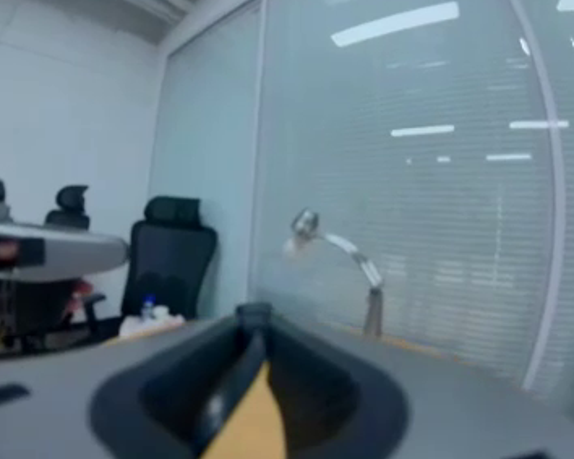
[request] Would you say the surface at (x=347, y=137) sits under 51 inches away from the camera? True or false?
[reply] True
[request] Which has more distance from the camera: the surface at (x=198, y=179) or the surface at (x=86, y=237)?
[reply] surface at (x=198, y=179)
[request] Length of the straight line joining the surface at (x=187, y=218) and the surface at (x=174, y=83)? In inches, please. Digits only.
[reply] 45.2
